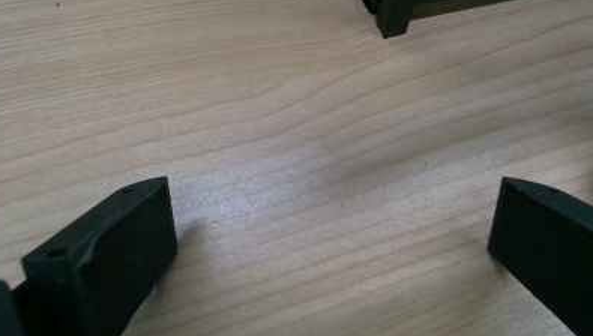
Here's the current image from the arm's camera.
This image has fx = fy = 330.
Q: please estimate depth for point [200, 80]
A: 131 mm
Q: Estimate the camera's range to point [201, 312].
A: 95 mm
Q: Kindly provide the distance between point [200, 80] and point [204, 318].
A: 88 mm
